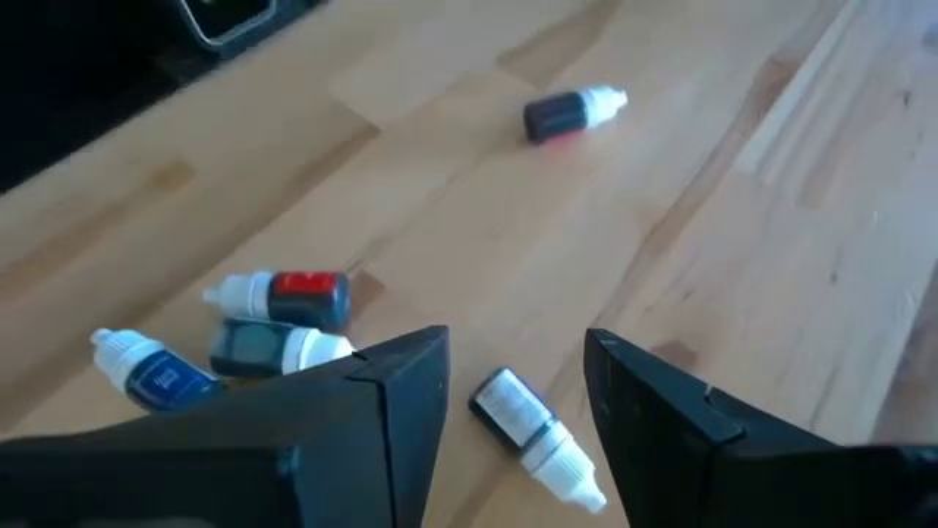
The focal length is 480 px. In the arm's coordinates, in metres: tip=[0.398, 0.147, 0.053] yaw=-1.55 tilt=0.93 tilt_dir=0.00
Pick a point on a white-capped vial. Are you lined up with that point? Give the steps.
White-capped vial: at (534, 427)
Going straight down, the gripper lands at: (508, 397)
Error right in the picture ≈ 0.008 m
Error up in the picture ≈ -0.009 m
Picture right, in the arm's axes = (cos(yaw), sin(yaw)) = (cos(-1.55), sin(-1.55)) = (0.021, -1.000)
Picture up, in the arm's axes = (-sin(yaw), cos(yaw)) = (1.000, 0.021)
Move = error right × picture right + error up × picture up = 0.008 × (0.021, -1.000) + (-0.009) × (1.000, 0.021) = (-0.009, -0.008) m
Target = tip + move = (0.398, 0.147) + (-0.009, -0.008) = (0.389, 0.139) m
Length of the move = √((-0.009)² + (-0.008)²) = 0.012 m
Lined up (within 0.02 m)? 0.012 < 0.02, so yes
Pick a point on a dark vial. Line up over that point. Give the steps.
Dark vial: at (570, 113)
Going straight down, the gripper lands at: (508, 397)
Error right in the picture ≈ 0.032 m
Error up in the picture ≈ 0.124 m
Picture right, in the arm's axes = (cos(yaw), sin(yaw)) = (cos(-1.55), sin(-1.55)) = (0.021, -1.000)
Picture up, in the arm's axes = (-sin(yaw), cos(yaw)) = (1.000, 0.021)
Move = error right × picture right + error up × picture up = 0.032 × (0.021, -1.000) + 0.124 × (1.000, 0.021) = (0.125, -0.029) m
Target = tip + move = (0.398, 0.147) + (0.125, -0.029) = (0.523, 0.118) m
Length of the move = √(0.125² + (-0.029)²) = 0.128 m
Lined up before moving (within 0.02 m)? 0.128 ≥ 0.02, so no
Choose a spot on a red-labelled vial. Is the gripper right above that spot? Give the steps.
Red-labelled vial: at (287, 295)
Going straight down, the gripper lands at: (508, 397)
Error right in the picture ≈ -0.072 m
Error up in the picture ≈ 0.033 m
Picture right, in the arm's axes = (cos(yaw), sin(yaw)) = (cos(-1.55), sin(-1.55)) = (0.021, -1.000)
Picture up, in the arm's axes = (-sin(yaw), cos(yaw)) = (1.000, 0.021)
Move = error right × picture right + error up × picture up = -0.072 × (0.021, -1.000) + 0.033 × (1.000, 0.021) = (0.031, 0.073) m
Target = tip + move = (0.398, 0.147) + (0.031, 0.073) = (0.429, 0.220) m
Length of the move = √(0.031² + 0.073²) = 0.079 m
Lined up (within 0.02 m)? 0.079 ≥ 0.02, so no
